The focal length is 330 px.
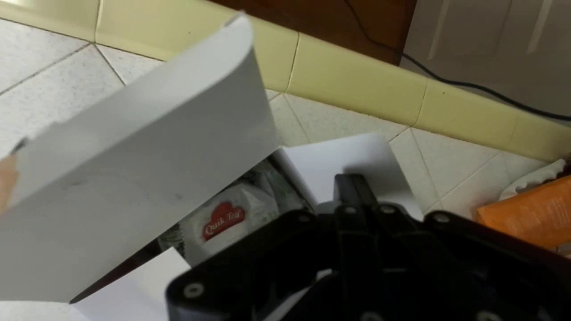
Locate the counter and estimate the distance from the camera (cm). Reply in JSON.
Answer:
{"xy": [428, 165], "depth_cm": 38.2}

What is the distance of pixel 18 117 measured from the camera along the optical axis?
0.240 meters

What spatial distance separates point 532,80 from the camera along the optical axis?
81.2 centimetres

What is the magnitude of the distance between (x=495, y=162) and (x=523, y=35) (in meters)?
0.655

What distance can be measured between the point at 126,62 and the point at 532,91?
919mm

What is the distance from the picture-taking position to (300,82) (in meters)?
0.301

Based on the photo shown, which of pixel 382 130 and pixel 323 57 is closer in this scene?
pixel 323 57

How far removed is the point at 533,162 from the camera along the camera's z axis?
44.2cm

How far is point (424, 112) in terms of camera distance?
1.173ft

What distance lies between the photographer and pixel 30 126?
243 mm

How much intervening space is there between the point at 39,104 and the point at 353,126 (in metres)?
0.267

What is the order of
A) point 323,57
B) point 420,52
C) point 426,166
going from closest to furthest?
point 323,57 < point 426,166 < point 420,52

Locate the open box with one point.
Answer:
(187,151)

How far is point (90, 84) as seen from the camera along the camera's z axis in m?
0.249

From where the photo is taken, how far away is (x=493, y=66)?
92.5 cm

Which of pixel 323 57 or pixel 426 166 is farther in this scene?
pixel 426 166

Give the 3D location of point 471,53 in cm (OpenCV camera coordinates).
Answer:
(56.4, -33.5, 100.9)

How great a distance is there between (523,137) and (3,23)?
53.7 cm

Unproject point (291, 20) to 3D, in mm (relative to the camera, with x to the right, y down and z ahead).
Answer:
(11, -491, 1138)
